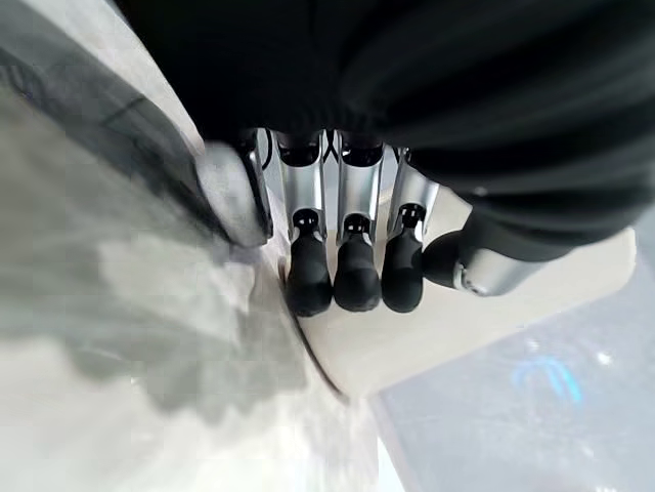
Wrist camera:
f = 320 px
The point at column 151, row 358 and the point at column 298, row 221: which of them is farther from the lens?
point at column 298, row 221
What's the depth to the point at column 472, row 321 (metres)? Just the number.
0.171
how about the point at column 187, row 465, is it farther than 0.03 m from the camera
(yes/no)
Yes
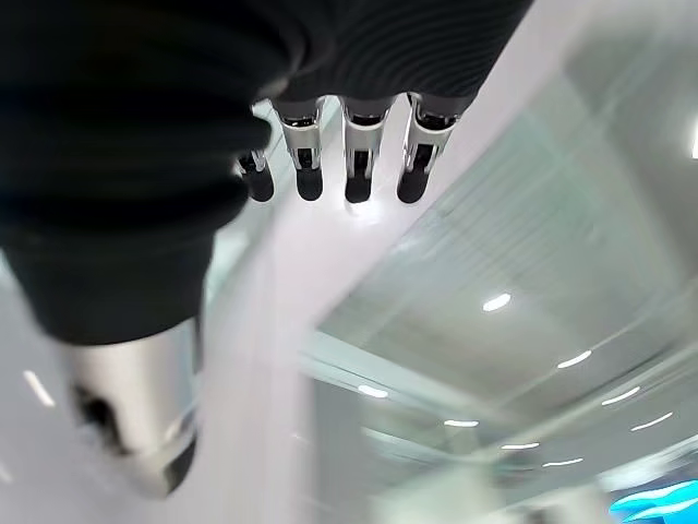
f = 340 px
The point at column 393, row 91 and the point at column 413, row 186: which of them is farther from the lens?
point at column 413, row 186
What's the depth to the point at column 395, row 48 (metres)? Just the number.
0.076
how about the point at column 91, row 443, is it farther than 0.2 m from the camera
(yes/no)
No
